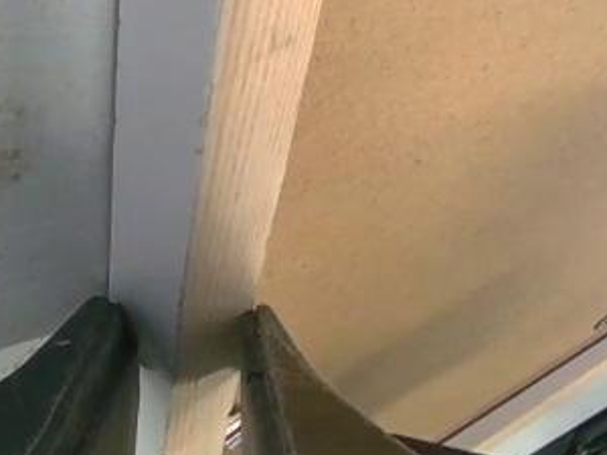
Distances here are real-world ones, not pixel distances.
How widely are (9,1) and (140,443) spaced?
92mm

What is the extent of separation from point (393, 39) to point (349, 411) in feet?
0.24

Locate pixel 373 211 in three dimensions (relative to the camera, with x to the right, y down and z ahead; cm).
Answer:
(1.4, -0.3, 18.1)

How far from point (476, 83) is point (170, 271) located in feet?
0.26

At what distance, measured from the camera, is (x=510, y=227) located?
23.5 cm

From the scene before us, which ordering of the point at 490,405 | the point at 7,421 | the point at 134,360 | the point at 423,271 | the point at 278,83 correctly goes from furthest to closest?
1. the point at 490,405
2. the point at 423,271
3. the point at 134,360
4. the point at 278,83
5. the point at 7,421

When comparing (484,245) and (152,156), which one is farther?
(484,245)

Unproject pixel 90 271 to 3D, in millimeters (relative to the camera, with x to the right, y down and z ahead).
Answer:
(-35, 7, 140)

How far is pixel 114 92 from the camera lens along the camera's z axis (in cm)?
11.8

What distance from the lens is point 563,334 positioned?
1.122 ft

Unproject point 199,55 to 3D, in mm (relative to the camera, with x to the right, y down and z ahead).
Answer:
(-13, -21, 104)

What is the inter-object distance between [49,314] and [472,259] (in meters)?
0.12

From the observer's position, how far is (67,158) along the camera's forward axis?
12.0 cm

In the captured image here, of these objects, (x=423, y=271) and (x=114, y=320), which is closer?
(x=114, y=320)

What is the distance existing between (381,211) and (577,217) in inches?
4.05

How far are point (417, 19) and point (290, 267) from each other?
54 mm

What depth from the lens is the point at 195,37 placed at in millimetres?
103

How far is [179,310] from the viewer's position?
132 millimetres

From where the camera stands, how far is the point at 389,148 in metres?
0.17

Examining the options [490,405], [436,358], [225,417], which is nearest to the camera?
[225,417]

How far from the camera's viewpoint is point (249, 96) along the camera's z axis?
0.11m

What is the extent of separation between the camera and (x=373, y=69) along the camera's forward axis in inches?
5.85

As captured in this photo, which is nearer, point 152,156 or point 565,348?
point 152,156
